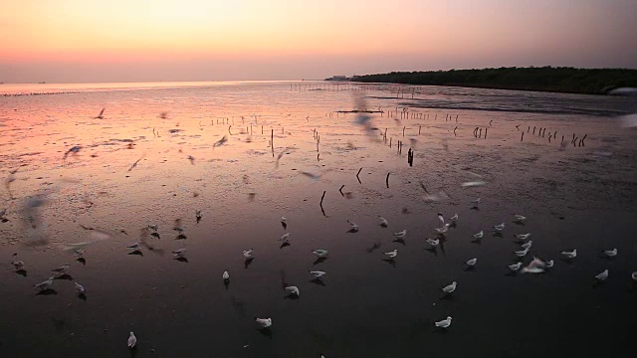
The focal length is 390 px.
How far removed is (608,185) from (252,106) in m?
32.0

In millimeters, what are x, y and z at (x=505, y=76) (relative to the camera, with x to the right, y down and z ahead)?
(35986, -19864, 75000)

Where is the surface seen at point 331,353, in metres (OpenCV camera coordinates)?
(0.15, 1.96, 4.36)

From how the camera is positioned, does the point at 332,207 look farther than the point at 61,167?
No

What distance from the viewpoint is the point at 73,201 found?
30.5ft

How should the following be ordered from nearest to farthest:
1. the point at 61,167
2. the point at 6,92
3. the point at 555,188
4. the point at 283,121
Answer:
the point at 555,188 → the point at 61,167 → the point at 283,121 → the point at 6,92

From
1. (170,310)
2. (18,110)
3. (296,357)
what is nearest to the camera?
(296,357)

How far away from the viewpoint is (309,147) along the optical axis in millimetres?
16219

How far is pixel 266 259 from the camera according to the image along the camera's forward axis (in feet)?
21.3

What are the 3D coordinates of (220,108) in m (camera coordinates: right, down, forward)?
(-8.93, -6.39, 35.44)

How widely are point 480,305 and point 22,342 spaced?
18.6ft

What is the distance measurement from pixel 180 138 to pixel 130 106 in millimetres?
21841

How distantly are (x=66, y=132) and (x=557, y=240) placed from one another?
22.4m

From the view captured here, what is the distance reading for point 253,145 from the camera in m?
16.8

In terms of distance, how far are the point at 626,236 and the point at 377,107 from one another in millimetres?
29726

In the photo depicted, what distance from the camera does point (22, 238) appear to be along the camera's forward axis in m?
7.18

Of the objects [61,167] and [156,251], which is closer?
[156,251]

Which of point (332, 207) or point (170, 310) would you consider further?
point (332, 207)

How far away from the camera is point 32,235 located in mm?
7305

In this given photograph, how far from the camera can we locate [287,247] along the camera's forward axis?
6.95m

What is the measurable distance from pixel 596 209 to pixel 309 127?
15793mm

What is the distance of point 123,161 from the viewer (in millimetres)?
13555

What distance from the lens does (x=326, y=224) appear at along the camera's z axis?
26.3ft
